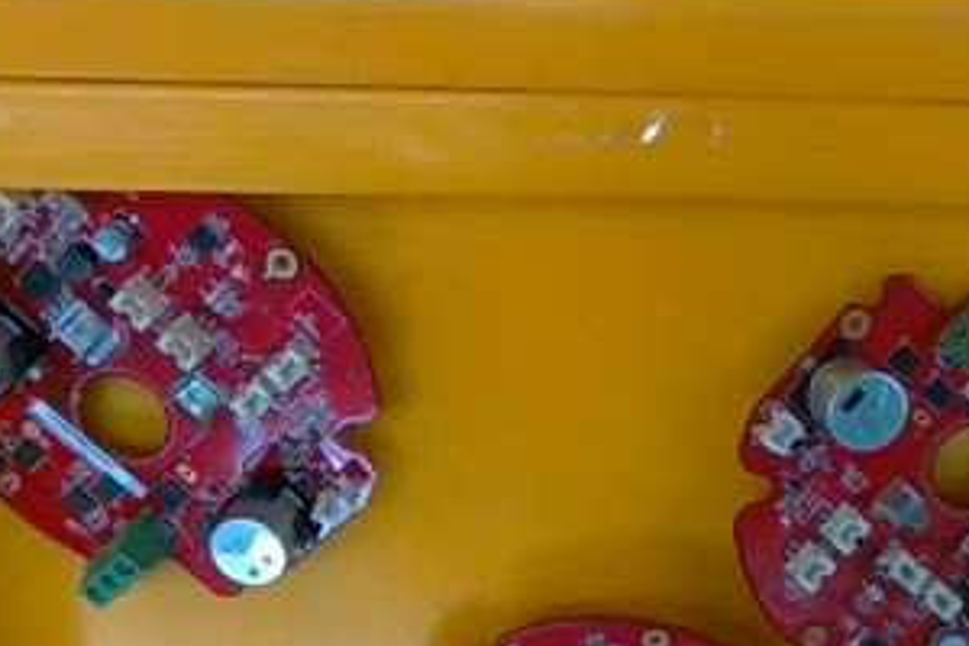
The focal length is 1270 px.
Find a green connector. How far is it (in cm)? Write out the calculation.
Position in the image: (140, 547)
Opposite edges: (88, 599), (164, 523)
Size in pixels = √((164 − 88)² + (599 − 523)²) = 107 px
Physical size ≈ 2.1 cm
Distance from the camera = focal length × physical size / size in pixels = 1270 × 2.1 / 107 = 24.9 cm
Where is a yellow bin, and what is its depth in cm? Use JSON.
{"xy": [586, 14], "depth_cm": 17.6}
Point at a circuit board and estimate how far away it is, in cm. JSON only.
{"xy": [857, 547], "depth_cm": 26.9}
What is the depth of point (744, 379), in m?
0.267
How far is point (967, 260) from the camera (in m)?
0.261
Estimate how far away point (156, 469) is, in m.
0.260
